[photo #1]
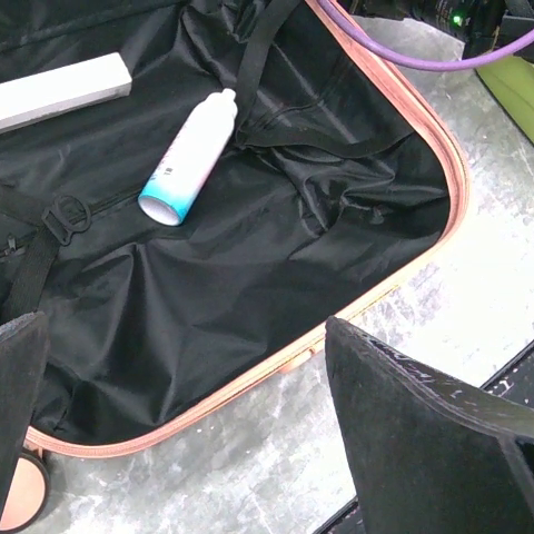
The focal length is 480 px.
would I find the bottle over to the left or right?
Left
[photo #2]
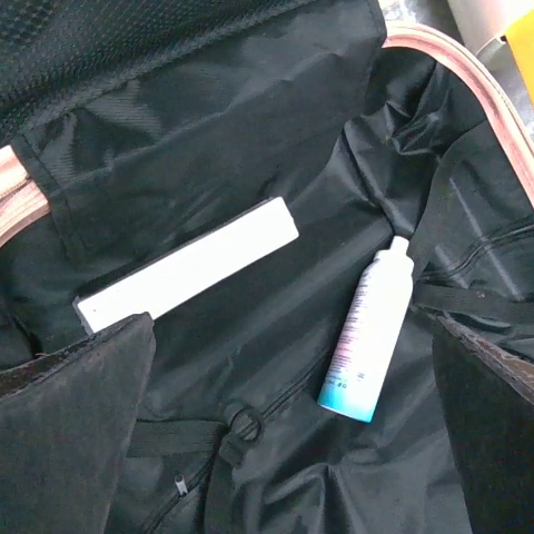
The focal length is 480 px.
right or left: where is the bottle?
Right
